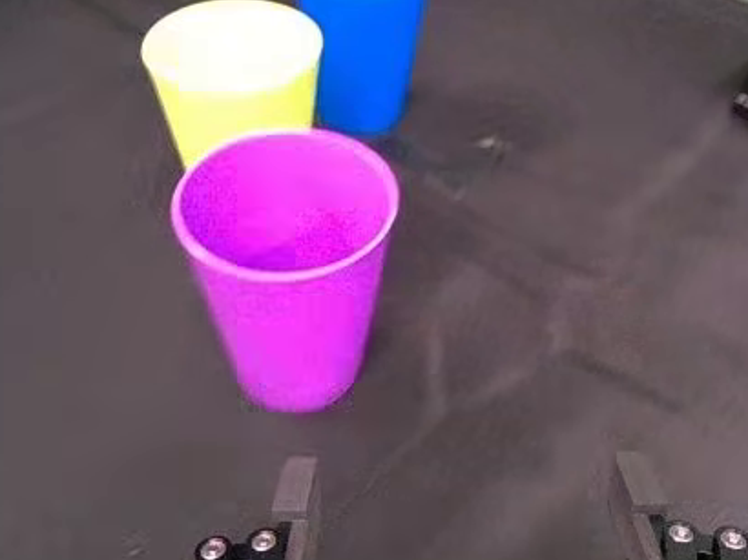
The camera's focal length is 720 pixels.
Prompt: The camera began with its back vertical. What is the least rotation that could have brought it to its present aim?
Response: 49 deg

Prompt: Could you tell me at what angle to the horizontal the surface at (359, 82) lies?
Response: 84 deg

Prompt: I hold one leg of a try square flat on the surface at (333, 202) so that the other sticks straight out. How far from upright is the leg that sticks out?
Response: 87 deg

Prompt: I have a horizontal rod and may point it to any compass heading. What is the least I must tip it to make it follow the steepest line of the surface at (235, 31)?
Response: 63 deg

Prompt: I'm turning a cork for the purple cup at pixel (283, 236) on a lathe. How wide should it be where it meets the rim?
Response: 2.4 in

